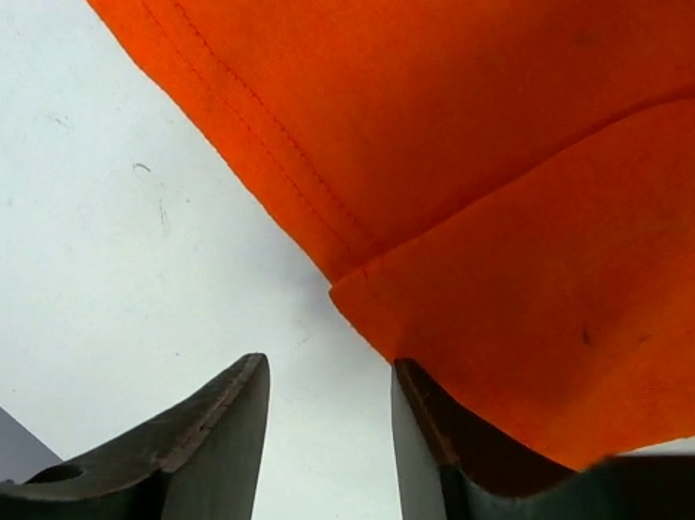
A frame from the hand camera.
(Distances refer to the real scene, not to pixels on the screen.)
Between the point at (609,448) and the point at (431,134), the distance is 9.3 cm.
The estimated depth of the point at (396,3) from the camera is 11.4 cm.
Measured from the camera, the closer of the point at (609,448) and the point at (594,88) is the point at (594,88).
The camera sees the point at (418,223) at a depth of 13.7 cm.
